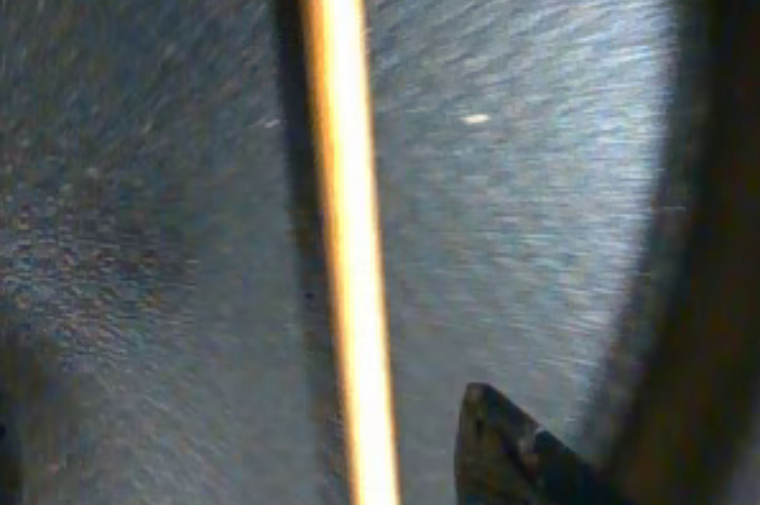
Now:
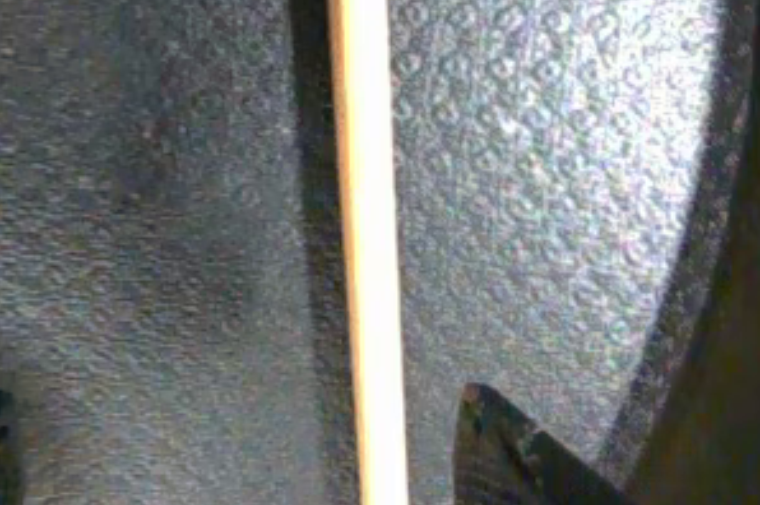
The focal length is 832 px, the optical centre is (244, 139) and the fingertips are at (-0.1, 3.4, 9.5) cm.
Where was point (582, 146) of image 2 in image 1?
[547, 135]
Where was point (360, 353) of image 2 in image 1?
[348, 337]
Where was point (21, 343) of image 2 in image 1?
[36, 320]
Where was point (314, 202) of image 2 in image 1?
[300, 188]
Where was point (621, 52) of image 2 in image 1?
[581, 47]
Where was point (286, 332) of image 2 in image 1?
[279, 311]
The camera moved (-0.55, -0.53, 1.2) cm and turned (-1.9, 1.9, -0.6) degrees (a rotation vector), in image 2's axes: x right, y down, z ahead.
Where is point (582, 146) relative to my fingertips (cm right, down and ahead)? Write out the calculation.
In image 1: (547, 135)
Lens distortion: small
Without the rotation = (547, 135) rotated by (1.9, -1.9, 0.6) degrees = (516, 111)
Disparity in x = 516 - 582 = -66 px
Pixels from centre = 516 - 244 = 272 px
Depth = (focal length * move right - pixels from centre * move ahead) / disparity = (832 * (-0.55) - 272 * 1.2) / (-66) = (-457.6 - 326.4) / (-66) = -784 / (-66) = 11.9 cm
Right of the camera = (x - centre x) * depth / focal length = (582 - 244) * 11.9 / 832 = 4.8 cm
Down from the camera = (y - centre y) * depth / focal length = (146 - 139) * 11.9 / 832 = 0.1 cm
From the fingertips = (right, down, depth) - fingertips = (4.8, 0.1, 11.9) - (-0.1, 3.4, 9.5) = (4.9, -3.3, 2.4) cm
Between the fingers? no
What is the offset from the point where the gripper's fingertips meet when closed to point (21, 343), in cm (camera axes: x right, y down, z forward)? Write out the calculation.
In image 1: (36, 320)
Lens distortion: small
Without the rotation = (36, 320) rotated by (1.9, -1.9, 0.6) degrees = (6, 290)
Disparity in y = 290 - 343 = -53 px
Pixels from centre = 290 - 139 = 151 px
Depth = (focal length * move down - pixels from centre * move ahead) / disparity = (832 * (-0.53) - 151 * 1.2) / (-53) = (-440.96 - 181.2) / (-53) = -622.16 / (-53) = 11.7 cm
Right of the camera = (x - centre x) * depth / focal length = (21 - 244) * 11.7 / 832 = -3.1 cm
Down from the camera = (y - centre y) * depth / focal length = (343 - 139) * 11.7 / 832 = 2.9 cm
From the fingertips = (right, down, depth) - fingertips = (-3.1, 2.9, 11.7) - (-0.1, 3.4, 9.5) = (-3.0, -0.5, 2.2) cm
Between the fingers? no
